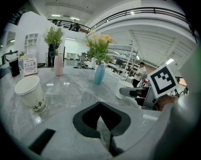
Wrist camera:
Give the 3D distance separating the tabletop located at 73,90 and the surface at 86,62. Use a full sentence.
Going straight from the tabletop located at 73,90 to the surface at 86,62 covers 355 centimetres.

Give the depth of the tabletop located at 73,90 relative to the camera. Use a full sentence.
From the viewpoint of this photo, the tabletop located at 73,90 is 19 centimetres away.

dist the surface at 77,47 to the surface at 75,57? Use a full sentence.
The surface at 77,47 and the surface at 75,57 are 108 centimetres apart.

Camera-to-surface at 86,62 range? Use a full sentence.
The camera sees the surface at 86,62 at a depth of 338 centimetres.

distance camera the surface at 135,66
Use a full sentence.
From where the picture was taken, the surface at 135,66 is about 469 centimetres away.

What's the distance from my viewpoint to the surface at 75,57? Use a full sentence.
Judging by eye, the surface at 75,57 is 442 centimetres from the camera.

What's the camera's distance to the surface at 66,54? Use a full sentence.
The photo places the surface at 66,54 at a depth of 373 centimetres.

